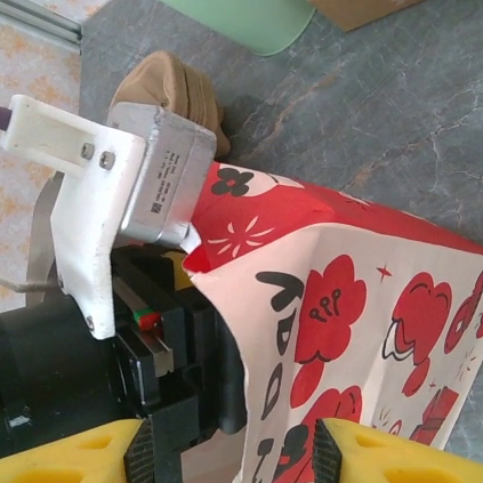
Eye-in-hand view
With a tolerance of 1.2 inches, is the gripper pointed at the red-and-white paper bag near (363, 321)?
(A) Yes
(B) No
Answer:
(B)
What's the distance between the gripper's fingertips and the white bracket near (83, 194)?
(A) 2 inches
(B) 4 inches
Answer:
(B)
Give the fingertip-relative position of the pale green cup near (249, 17), gripper frame.
(A) 1 inch right / 4 inches up / 15 inches forward
(B) 1 inch right / 4 inches down / 15 inches forward
Answer:
(A)
Please estimate how far the red-and-white paper bag near (363, 321) lies ahead of the gripper tips along its pointing axis.
(A) 3 inches
(B) 2 inches
Answer:
(A)
